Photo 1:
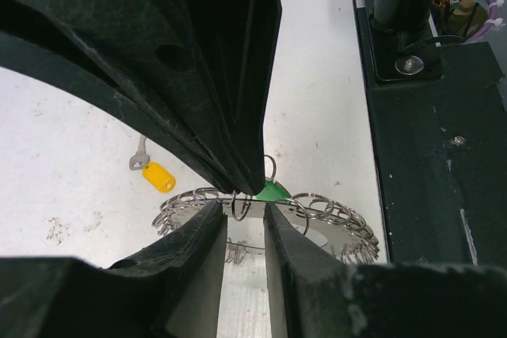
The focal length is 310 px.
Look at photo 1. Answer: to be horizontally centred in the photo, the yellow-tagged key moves right.
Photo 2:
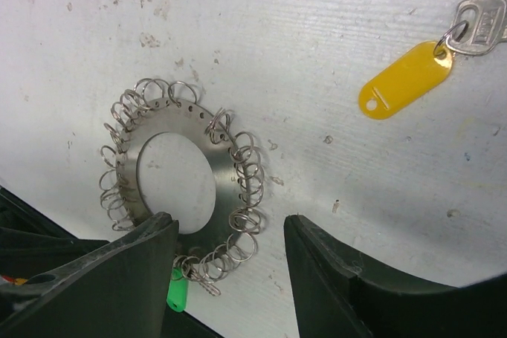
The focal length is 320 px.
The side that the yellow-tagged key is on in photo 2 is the right.
